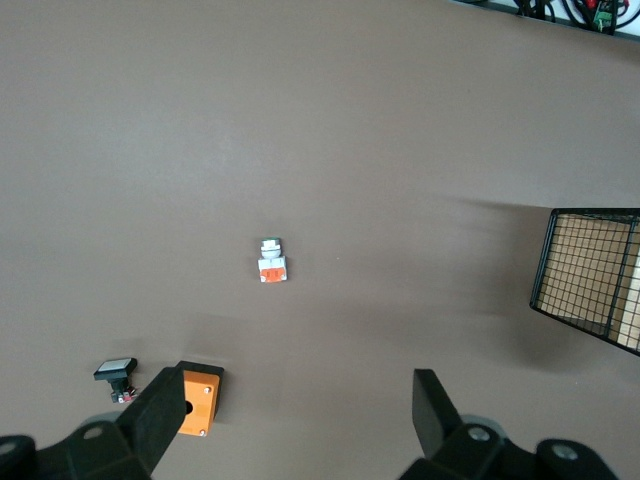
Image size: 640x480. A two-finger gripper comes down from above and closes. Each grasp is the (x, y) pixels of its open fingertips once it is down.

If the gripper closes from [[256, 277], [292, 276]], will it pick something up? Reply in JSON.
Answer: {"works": true}

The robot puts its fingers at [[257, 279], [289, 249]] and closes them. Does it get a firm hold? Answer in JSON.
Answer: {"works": true}

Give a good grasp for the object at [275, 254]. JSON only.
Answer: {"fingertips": [[254, 260], [291, 258]]}

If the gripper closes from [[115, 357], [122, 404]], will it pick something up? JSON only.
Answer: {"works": true}

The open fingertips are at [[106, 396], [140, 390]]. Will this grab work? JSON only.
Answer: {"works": true}

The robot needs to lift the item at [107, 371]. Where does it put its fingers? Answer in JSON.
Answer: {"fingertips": [[112, 354], [126, 407]]}

